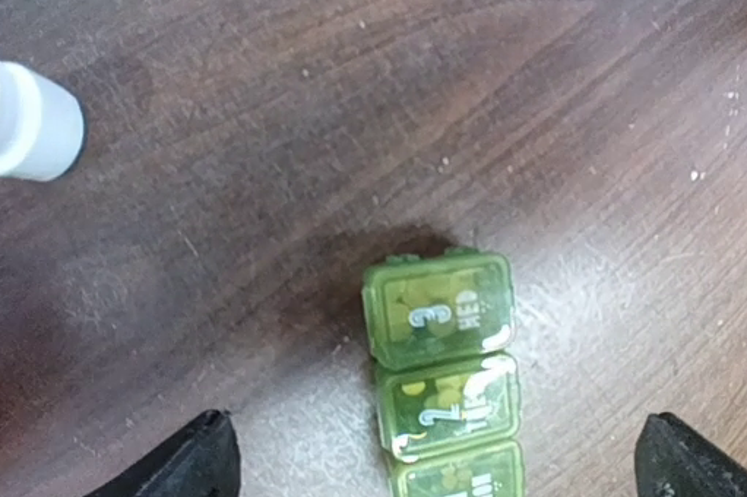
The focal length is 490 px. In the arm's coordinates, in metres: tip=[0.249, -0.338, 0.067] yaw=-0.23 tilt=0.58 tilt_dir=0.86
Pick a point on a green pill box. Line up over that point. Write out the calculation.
Green pill box: pixel (442, 309)
Where the gripper would land: (401, 394)
Offset right in the image ≈ 0.011 m
Offset up in the image ≈ 0.024 m
Image right, in the arm's axes = (cos(yaw), sin(yaw)) = (cos(-0.23), sin(-0.23)) = (0.974, -0.228)
Image up, in the arm's axes = (-sin(yaw), cos(yaw)) = (0.228, 0.974)
Move = offset right × image right + offset up × image up = 0.011 × (0.974, -0.228) + 0.024 × (0.228, 0.974) = (0.016, 0.021) m
New position = tip + move = (0.249, -0.338) + (0.016, 0.021) = (0.265, -0.317) m
Distance to move = √(0.016² + 0.021²) = 0.026 m
Lined up before the move (within 0.02 m)? 0.026 ≥ 0.02, so no
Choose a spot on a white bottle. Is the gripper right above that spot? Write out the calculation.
White bottle: pixel (19, 127)
Where the gripper would land: (401, 394)
Offset right in the image ≈ -0.100 m
Offset up in the image ≈ 0.067 m
Image right, in the arm's axes = (cos(yaw), sin(yaw)) = (cos(-0.23), sin(-0.23)) = (0.974, -0.228)
Image up, in the arm's axes = (-sin(yaw), cos(yaw)) = (0.228, 0.974)
Move = offset right × image right + offset up × image up = -0.100 × (0.974, -0.228) + 0.067 × (0.228, 0.974) = (-0.082, 0.088) m
New position = tip + move = (0.249, -0.338) + (-0.082, 0.088) = (0.167, -0.250) m
Distance to move = √((-0.082)² + 0.088²) = 0.120 m
Lined up (within 0.02 m)? 0.120 ≥ 0.02, so no
